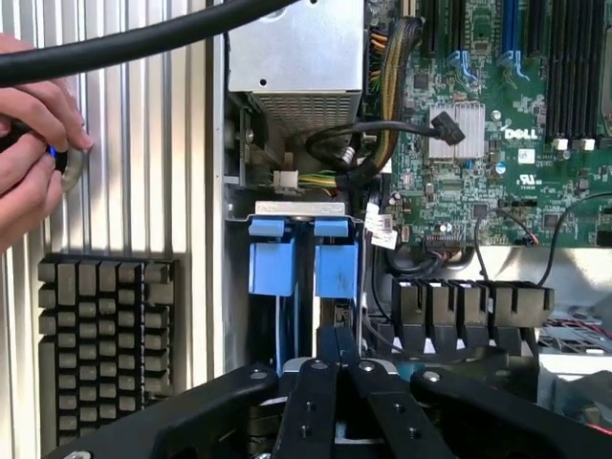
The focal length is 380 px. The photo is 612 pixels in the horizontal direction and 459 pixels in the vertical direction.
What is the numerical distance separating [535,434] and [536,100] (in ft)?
1.012

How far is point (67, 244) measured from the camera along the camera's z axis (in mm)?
365

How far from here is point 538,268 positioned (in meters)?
0.325

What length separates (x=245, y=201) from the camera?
0.654 feet

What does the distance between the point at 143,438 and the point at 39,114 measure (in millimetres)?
299

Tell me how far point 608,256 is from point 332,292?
0.284 m

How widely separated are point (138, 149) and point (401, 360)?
0.968 feet

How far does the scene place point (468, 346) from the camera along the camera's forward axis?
24.4 cm

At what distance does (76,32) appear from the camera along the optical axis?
347mm

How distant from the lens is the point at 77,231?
1.192 ft

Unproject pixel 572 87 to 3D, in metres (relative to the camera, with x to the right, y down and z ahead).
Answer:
(0.217, -0.119, 0.303)

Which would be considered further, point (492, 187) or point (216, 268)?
point (492, 187)

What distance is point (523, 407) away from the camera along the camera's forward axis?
0.291ft

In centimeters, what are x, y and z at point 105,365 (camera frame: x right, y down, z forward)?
(-17.8, 11.7, 33.1)

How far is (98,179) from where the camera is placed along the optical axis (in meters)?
0.359

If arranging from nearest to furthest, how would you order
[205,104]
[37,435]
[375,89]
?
1. [375,89]
2. [205,104]
3. [37,435]

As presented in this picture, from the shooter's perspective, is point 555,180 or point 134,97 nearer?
point 555,180

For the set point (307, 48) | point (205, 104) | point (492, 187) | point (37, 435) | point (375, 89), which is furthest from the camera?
point (37, 435)

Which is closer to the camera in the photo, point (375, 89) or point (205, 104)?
point (375, 89)

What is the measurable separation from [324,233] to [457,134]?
142 millimetres

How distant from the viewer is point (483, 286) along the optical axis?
251 mm

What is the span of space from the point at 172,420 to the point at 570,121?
0.357 meters

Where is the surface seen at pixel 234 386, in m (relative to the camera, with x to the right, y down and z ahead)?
(-0.018, 0.040, 0.097)
